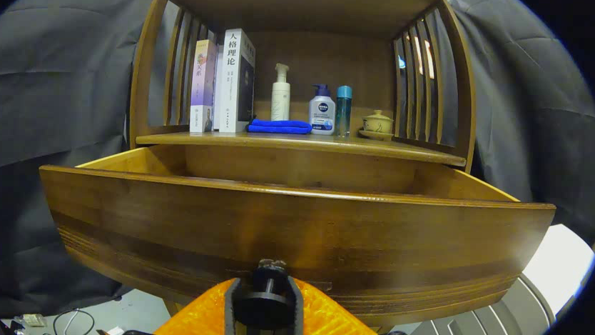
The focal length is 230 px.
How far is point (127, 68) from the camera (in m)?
0.720
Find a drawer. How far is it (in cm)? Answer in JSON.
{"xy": [389, 229], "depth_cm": 12.5}
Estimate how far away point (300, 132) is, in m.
0.483
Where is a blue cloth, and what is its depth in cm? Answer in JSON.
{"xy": [260, 126], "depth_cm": 48.3}
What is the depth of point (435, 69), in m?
0.308
